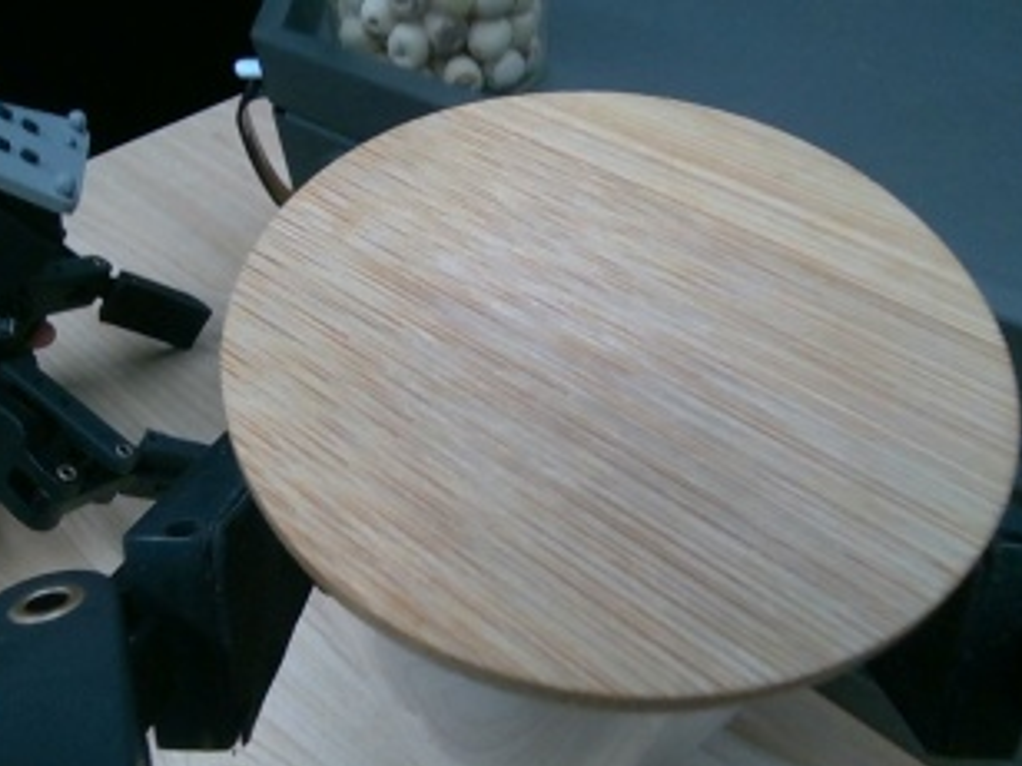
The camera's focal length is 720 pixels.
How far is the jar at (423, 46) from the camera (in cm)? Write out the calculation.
Actual size ≈ 5.7 cm
Opposite edges: (343, 46), (545, 46)
Size in the image = 545 - 343 = 202 px
Distance = focal length · actual size / size in the image = 720 · 5.7 / 202 = 20.3 cm
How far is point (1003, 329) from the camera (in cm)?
11.0
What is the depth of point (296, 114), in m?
0.209
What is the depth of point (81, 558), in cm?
24.8
